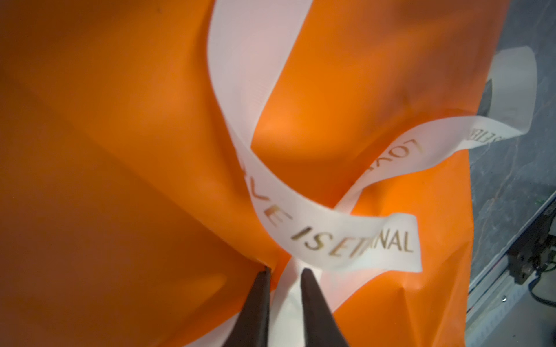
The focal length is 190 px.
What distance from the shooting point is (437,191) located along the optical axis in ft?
0.477

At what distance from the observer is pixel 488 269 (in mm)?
256

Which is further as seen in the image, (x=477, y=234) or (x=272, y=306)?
(x=477, y=234)

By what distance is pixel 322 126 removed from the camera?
0.097m

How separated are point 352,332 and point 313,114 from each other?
0.444 ft

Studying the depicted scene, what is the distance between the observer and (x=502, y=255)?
265 mm

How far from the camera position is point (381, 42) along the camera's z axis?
0.095m

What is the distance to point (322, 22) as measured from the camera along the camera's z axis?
0.277 feet

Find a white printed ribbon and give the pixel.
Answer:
[331, 240]

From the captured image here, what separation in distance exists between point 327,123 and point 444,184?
0.116 m

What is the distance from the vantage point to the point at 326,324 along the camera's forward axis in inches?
2.46

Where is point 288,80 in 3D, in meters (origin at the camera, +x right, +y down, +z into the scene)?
(0.003, -0.038, 0.088)

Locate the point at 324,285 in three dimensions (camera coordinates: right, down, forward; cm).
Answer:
(2.7, 6.7, 12.1)

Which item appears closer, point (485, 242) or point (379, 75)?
point (379, 75)

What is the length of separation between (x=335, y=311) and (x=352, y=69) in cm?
14.1

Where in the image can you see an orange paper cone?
[120,150]

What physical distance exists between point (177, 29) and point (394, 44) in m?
0.098

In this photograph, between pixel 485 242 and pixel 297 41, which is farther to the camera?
pixel 485 242

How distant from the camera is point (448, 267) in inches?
6.23
